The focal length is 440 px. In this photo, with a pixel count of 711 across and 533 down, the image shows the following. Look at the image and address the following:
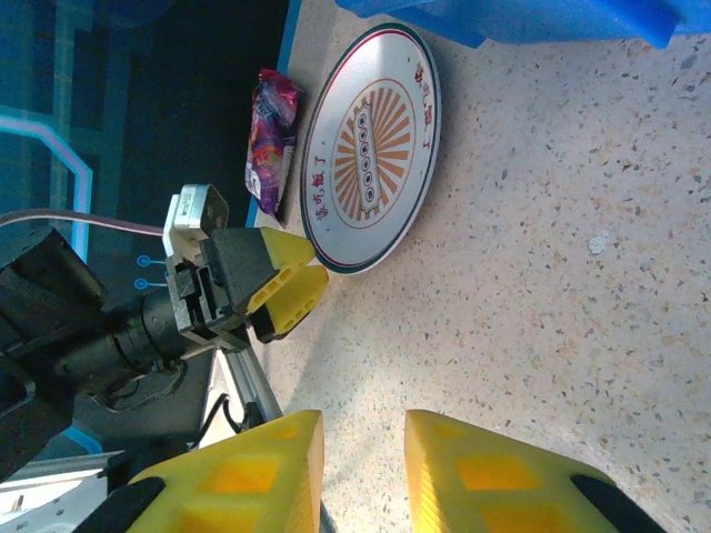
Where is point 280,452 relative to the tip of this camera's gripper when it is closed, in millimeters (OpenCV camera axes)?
(-14, -5, -22)

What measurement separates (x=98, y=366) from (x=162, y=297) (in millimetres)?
64

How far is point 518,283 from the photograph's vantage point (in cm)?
21.0

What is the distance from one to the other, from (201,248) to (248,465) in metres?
0.24

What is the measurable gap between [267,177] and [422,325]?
273mm

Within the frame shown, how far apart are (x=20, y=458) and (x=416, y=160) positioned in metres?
0.33

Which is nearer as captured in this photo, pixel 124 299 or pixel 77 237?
pixel 77 237

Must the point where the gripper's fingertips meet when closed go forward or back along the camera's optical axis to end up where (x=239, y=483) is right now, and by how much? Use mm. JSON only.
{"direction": "back", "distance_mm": 21}

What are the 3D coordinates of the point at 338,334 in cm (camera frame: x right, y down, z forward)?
(-1.6, 5.3, 36.4)

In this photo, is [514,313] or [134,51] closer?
[514,313]

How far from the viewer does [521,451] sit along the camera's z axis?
2.75 inches

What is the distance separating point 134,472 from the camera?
0.39 metres

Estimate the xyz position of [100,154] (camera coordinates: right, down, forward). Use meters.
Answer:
(-0.322, -0.146, 0.540)

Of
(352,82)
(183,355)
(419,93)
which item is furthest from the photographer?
(352,82)

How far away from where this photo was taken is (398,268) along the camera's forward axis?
29.9 cm

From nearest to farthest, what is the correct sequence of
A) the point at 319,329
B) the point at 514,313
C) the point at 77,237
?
the point at 514,313 < the point at 319,329 < the point at 77,237

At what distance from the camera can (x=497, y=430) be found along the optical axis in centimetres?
21.6

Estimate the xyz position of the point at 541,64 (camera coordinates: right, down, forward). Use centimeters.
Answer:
(8.9, -10.0, 20.9)

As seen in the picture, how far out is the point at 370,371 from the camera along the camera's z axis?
0.32m

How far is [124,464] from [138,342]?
0.607 ft

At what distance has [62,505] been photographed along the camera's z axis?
0.37 metres

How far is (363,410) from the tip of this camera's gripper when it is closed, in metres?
0.24

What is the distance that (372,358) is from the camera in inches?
12.46

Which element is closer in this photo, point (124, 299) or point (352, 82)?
point (352, 82)

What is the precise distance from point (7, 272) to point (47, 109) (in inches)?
13.69

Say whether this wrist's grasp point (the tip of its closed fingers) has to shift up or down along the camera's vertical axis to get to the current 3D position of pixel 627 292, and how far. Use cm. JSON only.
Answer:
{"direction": "up", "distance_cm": 2.6}

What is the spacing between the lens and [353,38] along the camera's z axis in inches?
14.97
